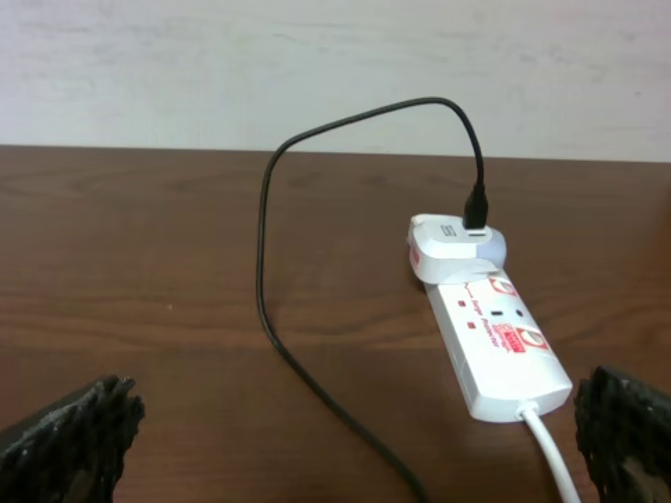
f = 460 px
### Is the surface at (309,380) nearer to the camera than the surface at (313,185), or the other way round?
The surface at (309,380).

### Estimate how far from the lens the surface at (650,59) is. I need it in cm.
About 54.8 cm.

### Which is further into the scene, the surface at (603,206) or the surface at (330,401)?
The surface at (603,206).

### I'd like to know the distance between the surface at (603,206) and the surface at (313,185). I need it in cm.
About 32.9 cm.

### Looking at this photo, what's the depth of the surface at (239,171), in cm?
About 53.8 cm.

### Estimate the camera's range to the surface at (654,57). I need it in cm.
About 54.7 cm.

